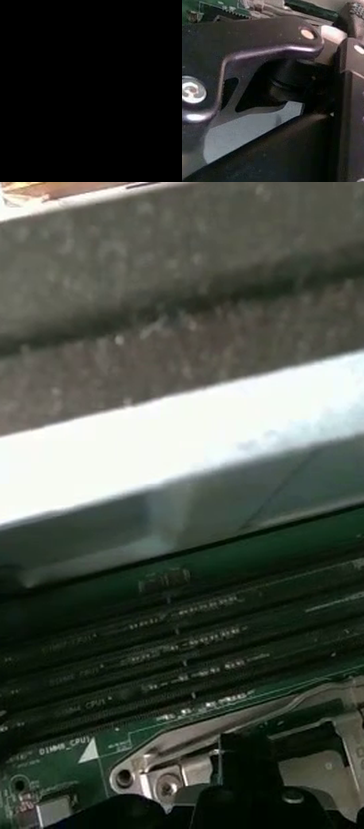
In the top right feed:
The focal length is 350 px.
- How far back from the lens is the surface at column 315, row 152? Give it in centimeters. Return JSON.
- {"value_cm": 8.0}
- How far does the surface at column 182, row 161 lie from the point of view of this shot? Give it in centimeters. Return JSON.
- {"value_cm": 7.5}
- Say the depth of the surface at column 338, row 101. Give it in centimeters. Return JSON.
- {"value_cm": 9.0}
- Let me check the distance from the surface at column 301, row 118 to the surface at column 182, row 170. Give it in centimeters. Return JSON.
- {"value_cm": 3.0}
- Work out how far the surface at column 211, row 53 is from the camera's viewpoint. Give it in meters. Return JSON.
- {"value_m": 0.088}
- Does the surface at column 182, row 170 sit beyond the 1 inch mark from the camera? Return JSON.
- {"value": true}
